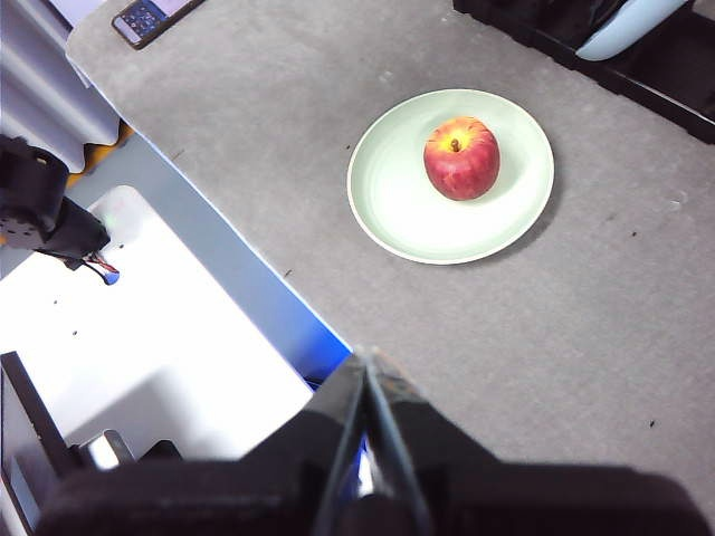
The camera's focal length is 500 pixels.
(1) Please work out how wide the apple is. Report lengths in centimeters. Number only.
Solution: 7.5
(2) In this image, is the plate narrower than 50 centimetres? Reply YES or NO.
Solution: YES
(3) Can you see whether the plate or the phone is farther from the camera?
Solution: phone
